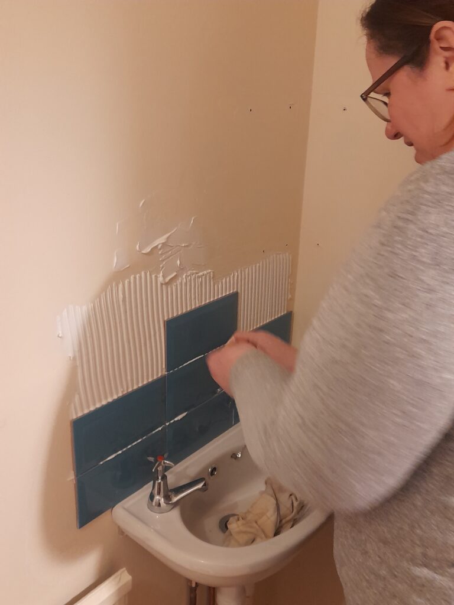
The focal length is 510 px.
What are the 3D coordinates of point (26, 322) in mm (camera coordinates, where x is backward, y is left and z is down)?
(-767, 299, 30)

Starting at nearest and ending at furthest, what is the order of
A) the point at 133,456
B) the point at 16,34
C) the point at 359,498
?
1. the point at 359,498
2. the point at 16,34
3. the point at 133,456

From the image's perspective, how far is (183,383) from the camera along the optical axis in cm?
108

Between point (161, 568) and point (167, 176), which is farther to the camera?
point (161, 568)

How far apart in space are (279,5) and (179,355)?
745 mm

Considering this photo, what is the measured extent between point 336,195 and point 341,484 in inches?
34.0

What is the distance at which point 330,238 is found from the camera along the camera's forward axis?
1.28 meters

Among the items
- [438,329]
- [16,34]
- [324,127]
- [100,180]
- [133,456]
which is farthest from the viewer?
[324,127]

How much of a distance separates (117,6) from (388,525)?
0.80 metres

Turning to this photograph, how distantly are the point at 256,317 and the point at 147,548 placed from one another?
0.56 meters

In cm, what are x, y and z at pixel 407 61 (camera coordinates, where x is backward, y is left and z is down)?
(-58, -21, -27)

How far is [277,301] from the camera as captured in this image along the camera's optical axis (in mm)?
1310

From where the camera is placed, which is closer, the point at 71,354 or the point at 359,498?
the point at 359,498

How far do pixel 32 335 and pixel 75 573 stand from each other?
0.50 m

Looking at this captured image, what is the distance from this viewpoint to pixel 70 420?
0.87 meters

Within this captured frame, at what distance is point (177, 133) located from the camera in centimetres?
92

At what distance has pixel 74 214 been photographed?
2.60 ft

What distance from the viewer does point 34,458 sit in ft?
2.75

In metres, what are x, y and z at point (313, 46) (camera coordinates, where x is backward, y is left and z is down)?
(-1.18, -0.20, -0.59)

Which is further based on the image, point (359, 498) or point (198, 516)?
point (198, 516)

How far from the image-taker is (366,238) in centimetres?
49

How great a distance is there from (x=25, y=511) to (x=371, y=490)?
606 millimetres

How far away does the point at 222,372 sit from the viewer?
2.38 feet
